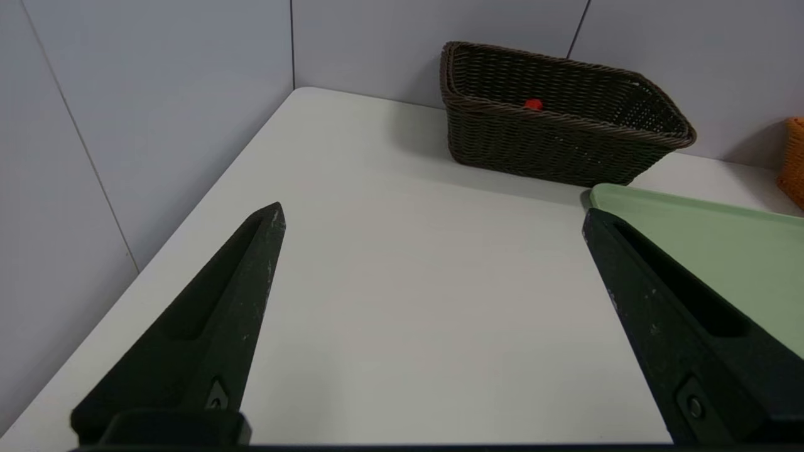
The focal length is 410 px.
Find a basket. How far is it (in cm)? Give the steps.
Location: (610, 126)
Edge pixels: (443, 98), (690, 144)
Apparent size = sqrt((690 - 443)^2 + (144 - 98)^2) = 251 px
Physical size ≈ 27.1 cm
Depth = focal length * physical size / apparent size = 410 * 27.1 / 251 = 44.3 cm
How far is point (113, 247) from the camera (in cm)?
31.0
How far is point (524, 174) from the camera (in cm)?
51.5
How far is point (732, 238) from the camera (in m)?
0.471
